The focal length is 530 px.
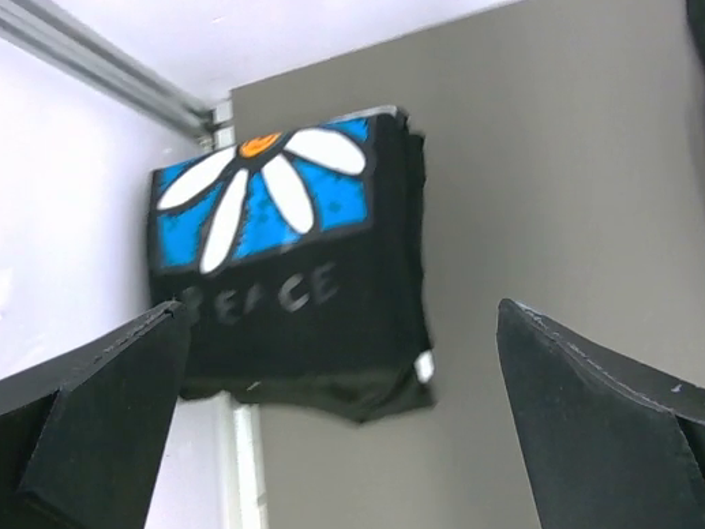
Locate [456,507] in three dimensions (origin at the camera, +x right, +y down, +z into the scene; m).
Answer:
(0.078, 0.183, 0.409)

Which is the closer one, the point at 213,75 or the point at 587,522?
the point at 587,522

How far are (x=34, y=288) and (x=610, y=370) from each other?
1.251ft

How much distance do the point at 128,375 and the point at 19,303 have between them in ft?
0.999

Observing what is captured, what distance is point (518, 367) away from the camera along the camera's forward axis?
13.2 cm

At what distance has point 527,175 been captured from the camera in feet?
1.386

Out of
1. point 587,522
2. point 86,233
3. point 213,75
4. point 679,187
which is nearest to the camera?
point 587,522

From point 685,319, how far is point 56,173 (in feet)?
1.543

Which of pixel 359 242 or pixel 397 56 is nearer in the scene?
pixel 359 242

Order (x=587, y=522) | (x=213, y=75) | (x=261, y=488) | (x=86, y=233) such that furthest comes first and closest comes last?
(x=213, y=75) → (x=261, y=488) → (x=86, y=233) → (x=587, y=522)

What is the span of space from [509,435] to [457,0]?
35.0 cm

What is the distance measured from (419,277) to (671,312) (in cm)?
17.7

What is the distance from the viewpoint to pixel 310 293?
1.319 feet

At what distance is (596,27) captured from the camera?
1.371ft

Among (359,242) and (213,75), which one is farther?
(213,75)

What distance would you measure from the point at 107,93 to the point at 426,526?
446 mm

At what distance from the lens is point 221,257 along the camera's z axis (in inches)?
16.70

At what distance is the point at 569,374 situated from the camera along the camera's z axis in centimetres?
10.2

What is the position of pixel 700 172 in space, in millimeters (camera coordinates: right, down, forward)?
(248, -66, 382)

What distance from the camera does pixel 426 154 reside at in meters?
0.453

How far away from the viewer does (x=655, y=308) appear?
382 mm

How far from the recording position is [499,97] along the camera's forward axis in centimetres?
43.7

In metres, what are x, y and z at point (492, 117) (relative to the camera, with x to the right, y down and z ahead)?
(0.115, -0.121, 0.437)
